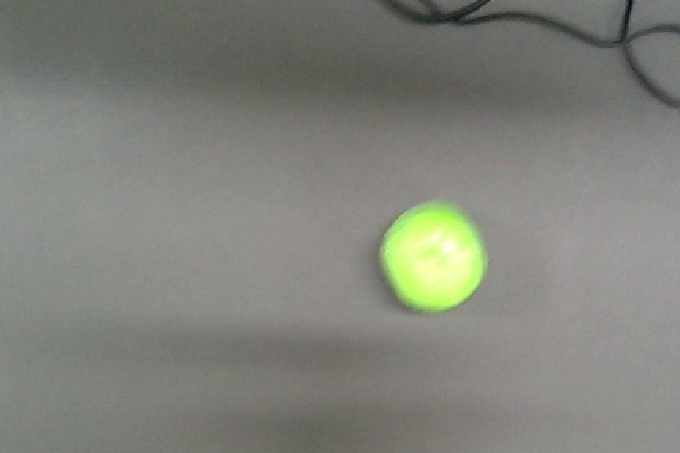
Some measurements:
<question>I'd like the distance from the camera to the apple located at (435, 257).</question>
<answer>0.38 m.</answer>
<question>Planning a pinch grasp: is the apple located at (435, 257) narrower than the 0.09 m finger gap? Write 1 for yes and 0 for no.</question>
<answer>1</answer>
